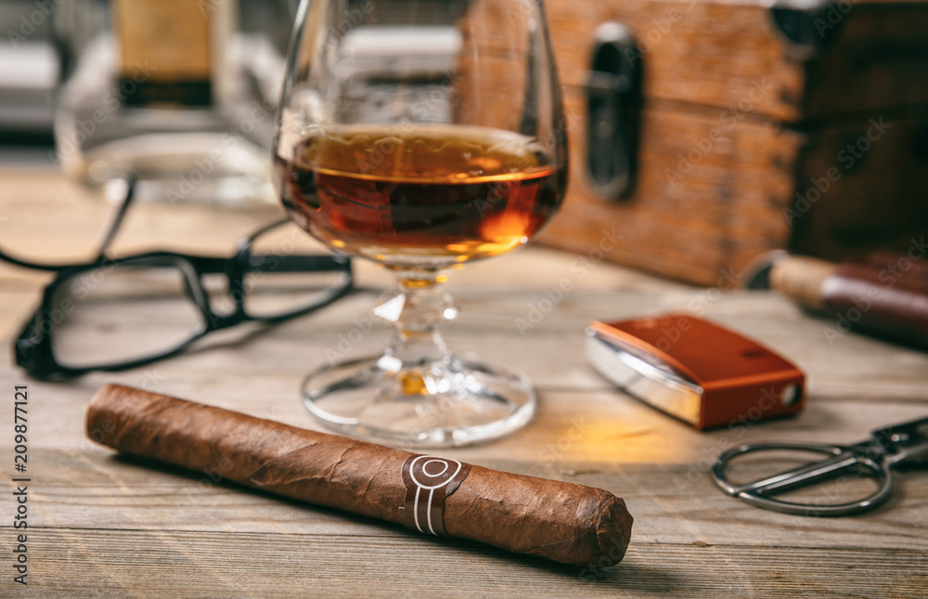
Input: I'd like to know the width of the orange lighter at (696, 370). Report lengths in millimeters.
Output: 29
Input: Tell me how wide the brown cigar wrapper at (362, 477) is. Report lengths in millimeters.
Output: 17
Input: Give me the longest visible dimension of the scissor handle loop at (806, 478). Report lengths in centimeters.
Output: 4.6
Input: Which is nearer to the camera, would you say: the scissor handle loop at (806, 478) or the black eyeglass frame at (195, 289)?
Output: scissor handle loop
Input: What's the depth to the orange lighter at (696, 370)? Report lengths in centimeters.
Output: 37.5
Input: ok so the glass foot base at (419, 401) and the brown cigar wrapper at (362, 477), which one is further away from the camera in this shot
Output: glass foot base
